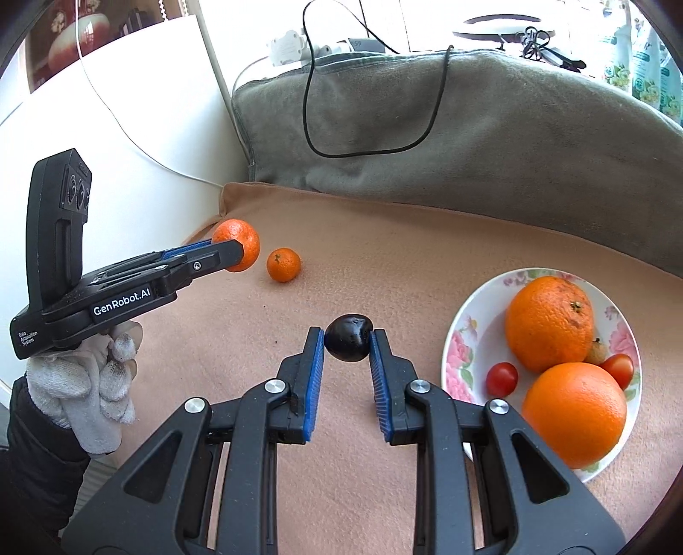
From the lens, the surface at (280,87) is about 29.2 cm away.
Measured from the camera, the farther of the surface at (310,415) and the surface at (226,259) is the surface at (226,259).
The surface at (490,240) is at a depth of 24.7 cm.
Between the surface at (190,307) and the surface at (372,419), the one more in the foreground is the surface at (372,419).
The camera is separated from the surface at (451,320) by 20.7 cm.
